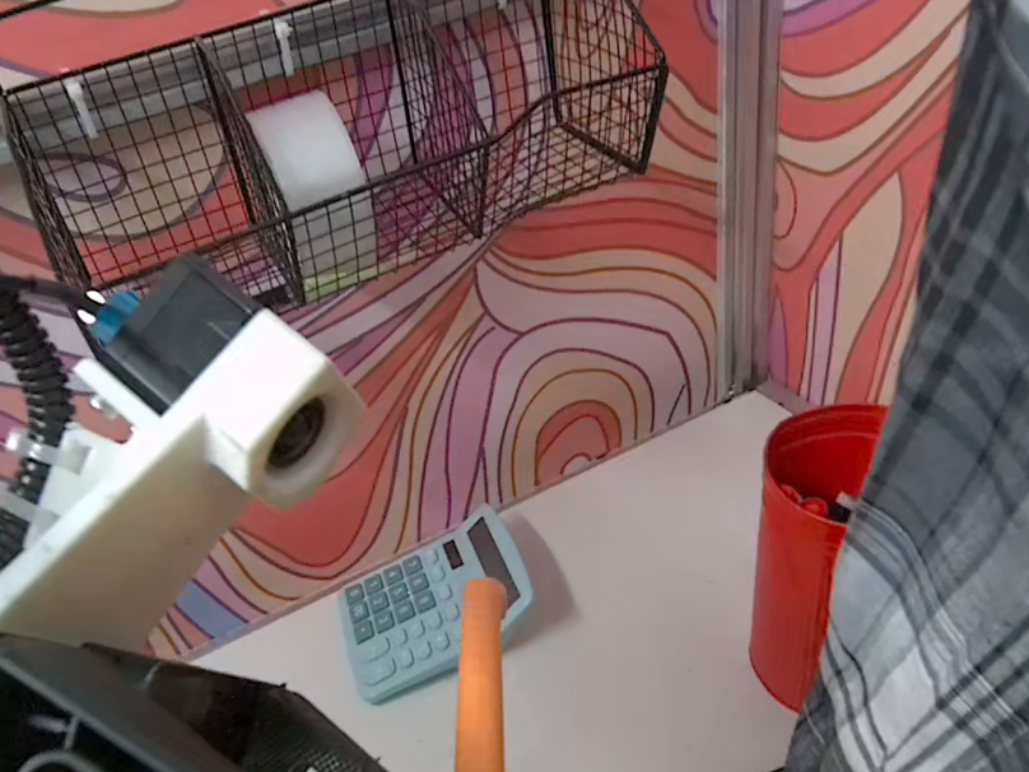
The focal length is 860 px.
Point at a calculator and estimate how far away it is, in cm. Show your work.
Pixel: (404, 603)
Edges: (350, 656), (519, 557)
Span in pixels = √((519 − 350)² + (656 − 557)²) = 196 px
Physical span ≈ 14.5 cm
Distance from the camera = focal length × physical span / span in pixels = 860 × 14.5 / 196 = 63.6 cm
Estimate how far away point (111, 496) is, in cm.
17.4
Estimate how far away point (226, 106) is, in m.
0.541
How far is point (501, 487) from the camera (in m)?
0.823
